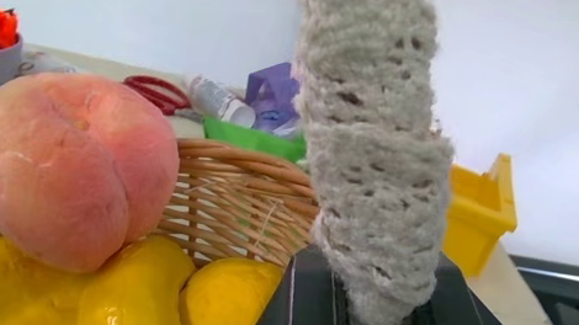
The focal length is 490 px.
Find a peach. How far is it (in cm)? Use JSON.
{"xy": [69, 156], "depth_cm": 16.1}
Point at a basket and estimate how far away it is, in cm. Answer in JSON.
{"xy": [242, 201], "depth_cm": 23.4}
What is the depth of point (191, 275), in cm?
19.8
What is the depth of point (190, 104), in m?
0.573
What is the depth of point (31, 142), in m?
0.157
